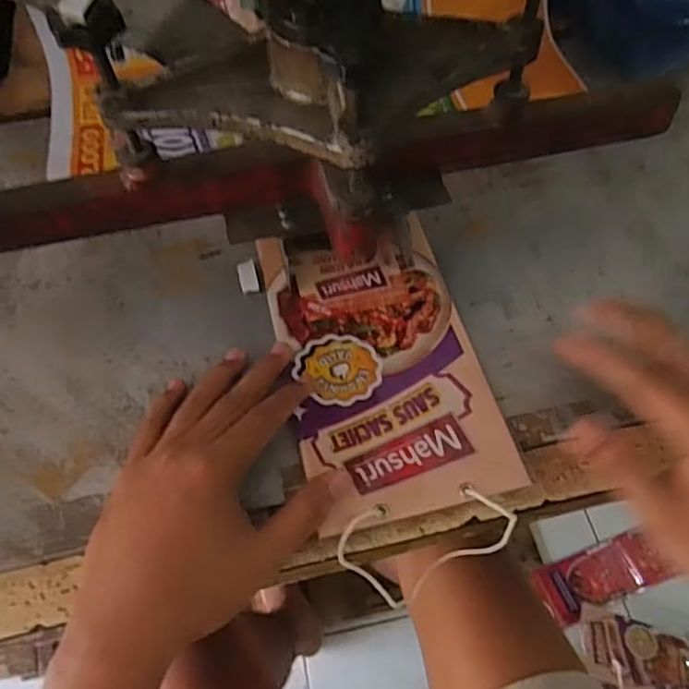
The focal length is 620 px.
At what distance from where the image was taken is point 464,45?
1.181ft

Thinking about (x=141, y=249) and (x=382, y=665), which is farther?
(x=382, y=665)

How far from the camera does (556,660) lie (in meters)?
0.526

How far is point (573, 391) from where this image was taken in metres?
0.396

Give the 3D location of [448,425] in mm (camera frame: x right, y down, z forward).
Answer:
(63, 49, 378)

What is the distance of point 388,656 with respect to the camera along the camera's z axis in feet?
3.648

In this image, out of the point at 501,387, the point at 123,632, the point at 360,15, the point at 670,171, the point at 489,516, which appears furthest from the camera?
the point at 670,171

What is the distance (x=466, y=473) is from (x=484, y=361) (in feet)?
0.265

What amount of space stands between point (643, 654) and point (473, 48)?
1.103 m

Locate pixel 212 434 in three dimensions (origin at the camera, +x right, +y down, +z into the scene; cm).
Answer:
(-7.2, 4.9, 33.8)

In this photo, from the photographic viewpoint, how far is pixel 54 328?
0.428 meters

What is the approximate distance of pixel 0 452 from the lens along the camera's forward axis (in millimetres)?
379

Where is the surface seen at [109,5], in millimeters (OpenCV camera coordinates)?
(-117, -168, 307)

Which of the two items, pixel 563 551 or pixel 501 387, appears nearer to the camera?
pixel 501 387

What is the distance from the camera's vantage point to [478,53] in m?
0.363

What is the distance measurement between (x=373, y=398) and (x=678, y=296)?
0.752 feet

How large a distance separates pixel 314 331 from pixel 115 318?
13.9cm

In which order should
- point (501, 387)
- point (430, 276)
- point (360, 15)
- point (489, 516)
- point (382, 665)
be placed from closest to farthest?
point (360, 15)
point (489, 516)
point (501, 387)
point (430, 276)
point (382, 665)

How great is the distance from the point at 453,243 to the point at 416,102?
137 mm

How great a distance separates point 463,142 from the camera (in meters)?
0.415

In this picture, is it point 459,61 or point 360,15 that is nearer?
point 360,15

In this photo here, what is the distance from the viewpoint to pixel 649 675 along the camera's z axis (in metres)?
1.041

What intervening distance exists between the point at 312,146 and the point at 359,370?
5.76 inches
